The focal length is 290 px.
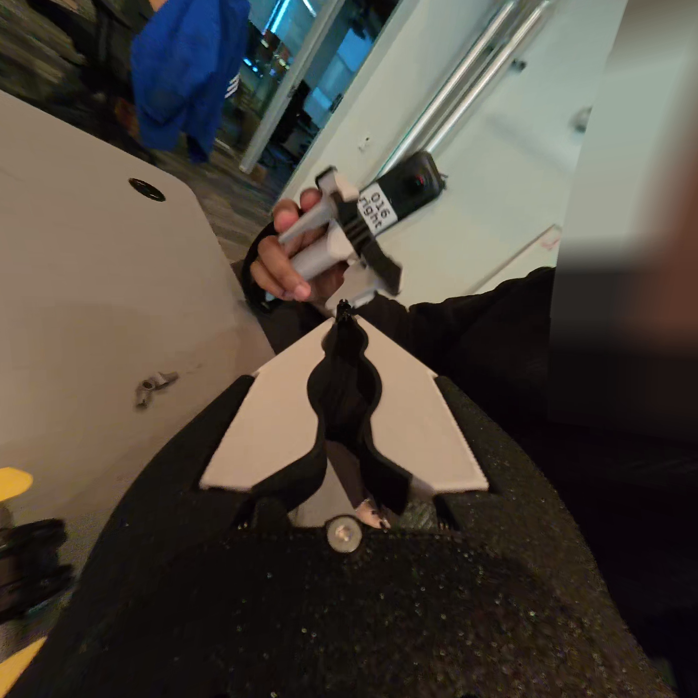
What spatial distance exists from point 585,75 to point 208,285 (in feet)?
10.485

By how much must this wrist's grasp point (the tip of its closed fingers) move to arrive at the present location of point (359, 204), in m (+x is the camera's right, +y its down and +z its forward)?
(0.010, -0.127, 0.135)

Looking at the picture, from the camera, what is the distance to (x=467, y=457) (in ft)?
0.229

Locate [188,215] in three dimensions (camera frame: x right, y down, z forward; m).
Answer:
(-0.187, -0.155, 0.341)

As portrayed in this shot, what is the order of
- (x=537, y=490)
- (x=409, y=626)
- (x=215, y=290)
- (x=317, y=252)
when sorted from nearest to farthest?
(x=409, y=626) < (x=537, y=490) < (x=317, y=252) < (x=215, y=290)

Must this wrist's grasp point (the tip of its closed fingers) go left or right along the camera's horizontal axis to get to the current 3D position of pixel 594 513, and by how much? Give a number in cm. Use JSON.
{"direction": "right", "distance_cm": 19.5}

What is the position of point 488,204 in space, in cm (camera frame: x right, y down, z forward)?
(114.4, -118.9, 241.0)

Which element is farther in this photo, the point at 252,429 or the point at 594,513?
the point at 594,513

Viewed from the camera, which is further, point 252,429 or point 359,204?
point 359,204

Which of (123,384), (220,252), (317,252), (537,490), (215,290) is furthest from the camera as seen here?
(220,252)

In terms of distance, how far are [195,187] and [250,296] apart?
96.44 inches

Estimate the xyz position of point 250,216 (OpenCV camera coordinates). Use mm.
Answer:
(-858, -1155, 2545)

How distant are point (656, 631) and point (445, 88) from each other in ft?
10.747

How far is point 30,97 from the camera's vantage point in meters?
1.574

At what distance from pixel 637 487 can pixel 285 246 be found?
33.0 centimetres

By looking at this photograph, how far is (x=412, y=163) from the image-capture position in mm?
259

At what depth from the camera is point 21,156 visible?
23.0 cm

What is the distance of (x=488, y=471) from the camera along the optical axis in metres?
0.067

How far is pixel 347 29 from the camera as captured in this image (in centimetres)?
340.8

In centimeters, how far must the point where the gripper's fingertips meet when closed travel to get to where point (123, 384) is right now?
13.2

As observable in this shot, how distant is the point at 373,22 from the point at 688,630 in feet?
16.679

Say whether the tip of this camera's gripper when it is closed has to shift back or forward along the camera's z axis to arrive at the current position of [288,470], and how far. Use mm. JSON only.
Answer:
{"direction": "back", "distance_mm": 86}

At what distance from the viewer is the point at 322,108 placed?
155.72 inches

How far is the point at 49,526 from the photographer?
93mm

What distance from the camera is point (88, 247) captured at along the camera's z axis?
0.213 m

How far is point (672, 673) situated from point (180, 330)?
39.9cm

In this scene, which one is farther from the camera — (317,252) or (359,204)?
(359,204)
